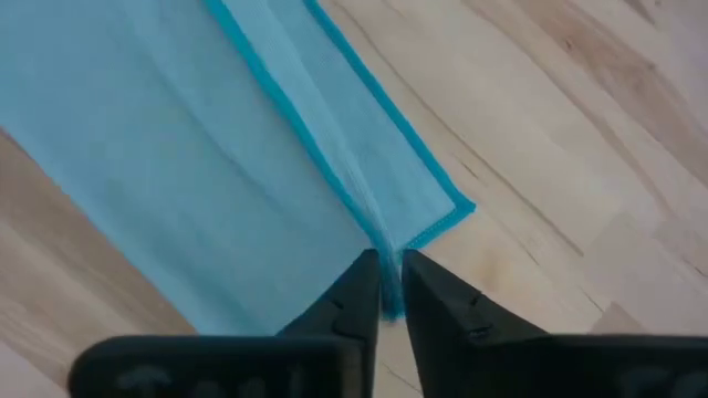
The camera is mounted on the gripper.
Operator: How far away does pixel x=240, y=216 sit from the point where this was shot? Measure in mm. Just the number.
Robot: 181
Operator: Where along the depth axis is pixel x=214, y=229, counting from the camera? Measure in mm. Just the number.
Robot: 180
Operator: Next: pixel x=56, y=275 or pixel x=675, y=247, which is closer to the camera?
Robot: pixel x=56, y=275
